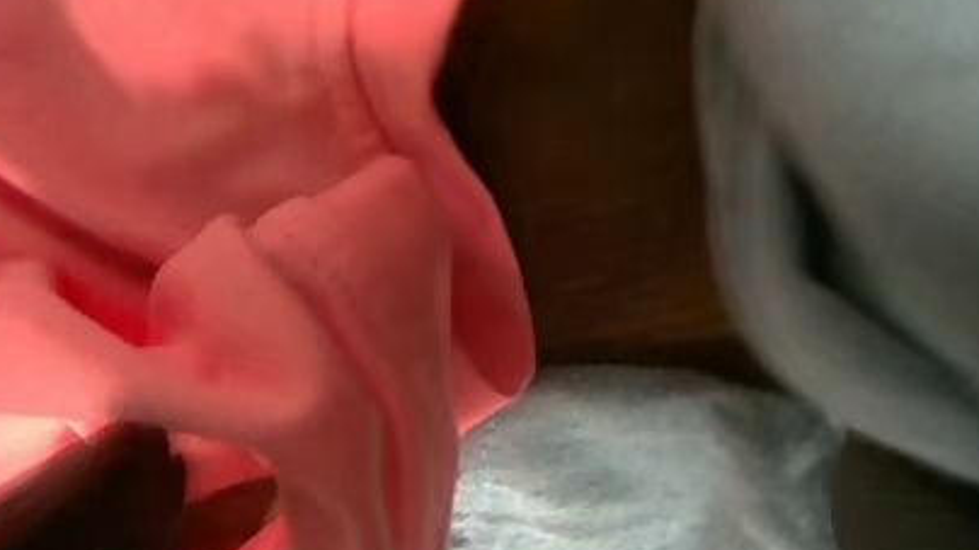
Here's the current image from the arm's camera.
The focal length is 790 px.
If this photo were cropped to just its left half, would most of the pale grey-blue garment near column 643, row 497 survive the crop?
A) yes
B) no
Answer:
B)
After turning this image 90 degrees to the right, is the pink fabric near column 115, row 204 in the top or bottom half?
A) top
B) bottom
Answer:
A)
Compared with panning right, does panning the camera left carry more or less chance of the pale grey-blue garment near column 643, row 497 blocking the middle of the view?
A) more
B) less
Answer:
B)
